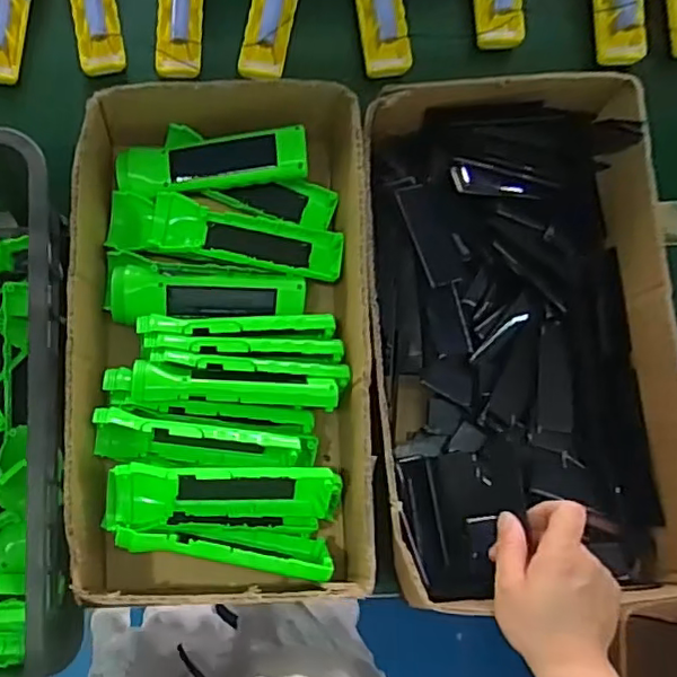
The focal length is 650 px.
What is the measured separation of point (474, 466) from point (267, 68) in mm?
424

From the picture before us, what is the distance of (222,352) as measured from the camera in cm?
52.2

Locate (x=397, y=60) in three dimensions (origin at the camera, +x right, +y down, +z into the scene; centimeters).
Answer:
(4.6, -26.2, 69.1)

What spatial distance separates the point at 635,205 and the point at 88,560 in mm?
537

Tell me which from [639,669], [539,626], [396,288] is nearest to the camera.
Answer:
[539,626]

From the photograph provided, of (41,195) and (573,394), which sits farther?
(573,394)

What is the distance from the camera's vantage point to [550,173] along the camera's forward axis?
0.614 meters

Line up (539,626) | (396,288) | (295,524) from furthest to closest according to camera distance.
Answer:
1. (396,288)
2. (295,524)
3. (539,626)

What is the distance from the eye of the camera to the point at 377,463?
49.9 cm

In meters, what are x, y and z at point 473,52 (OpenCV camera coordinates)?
(0.125, -0.284, 0.749)

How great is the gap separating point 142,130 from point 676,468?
52.5cm

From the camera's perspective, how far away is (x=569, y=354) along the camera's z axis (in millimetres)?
609

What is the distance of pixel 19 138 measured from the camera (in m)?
0.453

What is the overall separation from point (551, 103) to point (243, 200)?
26.7 centimetres

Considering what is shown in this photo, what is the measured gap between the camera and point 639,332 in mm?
605

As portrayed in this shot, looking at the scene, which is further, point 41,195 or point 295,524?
point 295,524

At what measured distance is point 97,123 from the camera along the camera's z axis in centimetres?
54.3

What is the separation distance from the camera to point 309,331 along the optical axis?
54.9cm

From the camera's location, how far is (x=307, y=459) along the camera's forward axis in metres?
0.532

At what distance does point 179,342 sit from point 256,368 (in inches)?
2.60

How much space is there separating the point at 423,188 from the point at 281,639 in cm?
41.3

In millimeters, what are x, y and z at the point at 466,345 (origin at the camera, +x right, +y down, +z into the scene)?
(101, 11, 586)
